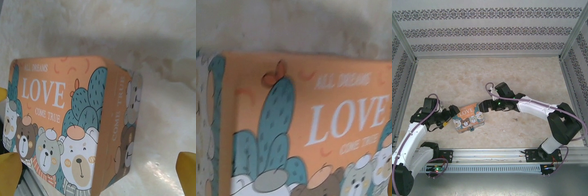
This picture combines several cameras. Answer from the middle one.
The TCP must translate sideways to align with the box seen at (x=324, y=124), by 2.8 centimeters right.
Moving straight along its axis, the tool tip reaches the level of the box seen at (x=324, y=124) after 4.3 centimeters.
